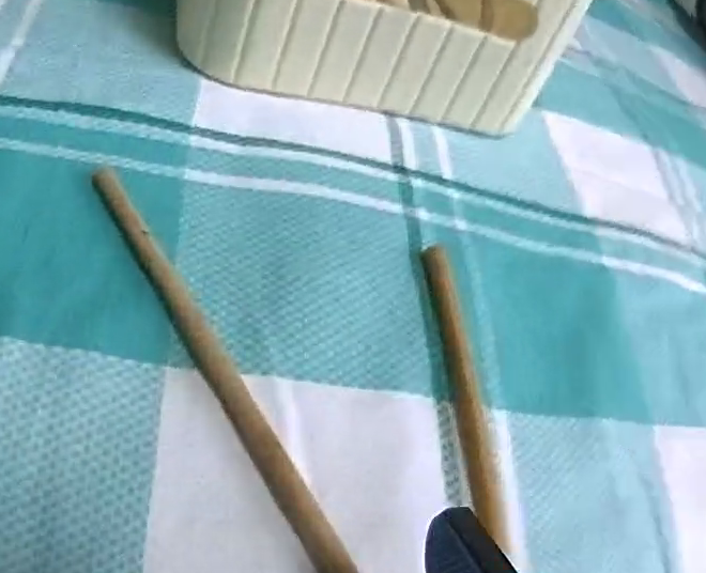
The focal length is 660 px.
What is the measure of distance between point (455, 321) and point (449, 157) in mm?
92

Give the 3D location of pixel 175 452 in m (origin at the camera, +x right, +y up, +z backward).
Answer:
(-0.042, -0.040, -0.151)

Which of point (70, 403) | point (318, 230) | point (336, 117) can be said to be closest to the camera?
point (70, 403)

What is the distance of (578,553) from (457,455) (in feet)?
0.161

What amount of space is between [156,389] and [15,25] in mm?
177

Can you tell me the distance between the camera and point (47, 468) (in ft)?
0.446

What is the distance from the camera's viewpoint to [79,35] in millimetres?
239

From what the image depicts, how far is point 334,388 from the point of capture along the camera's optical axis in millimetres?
179

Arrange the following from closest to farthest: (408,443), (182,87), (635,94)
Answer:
(408,443) → (182,87) → (635,94)

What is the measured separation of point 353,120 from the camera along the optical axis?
26.0 cm

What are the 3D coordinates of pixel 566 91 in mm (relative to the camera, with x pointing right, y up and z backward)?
(128, 112, -359)

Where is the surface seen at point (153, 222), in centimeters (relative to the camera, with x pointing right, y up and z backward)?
(-6.0, 2.0, -19.3)

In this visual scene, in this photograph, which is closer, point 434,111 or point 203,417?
point 203,417

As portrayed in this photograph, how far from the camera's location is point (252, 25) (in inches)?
8.96

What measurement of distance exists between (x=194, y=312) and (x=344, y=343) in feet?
0.146

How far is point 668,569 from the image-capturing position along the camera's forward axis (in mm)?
185

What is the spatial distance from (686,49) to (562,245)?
43.5 cm

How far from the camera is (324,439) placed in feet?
0.549

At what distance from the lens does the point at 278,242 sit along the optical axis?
0.671ft

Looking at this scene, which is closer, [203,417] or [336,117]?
[203,417]

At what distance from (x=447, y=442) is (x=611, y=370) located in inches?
3.33

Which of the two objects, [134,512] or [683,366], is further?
[683,366]

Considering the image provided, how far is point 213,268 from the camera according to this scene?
190mm
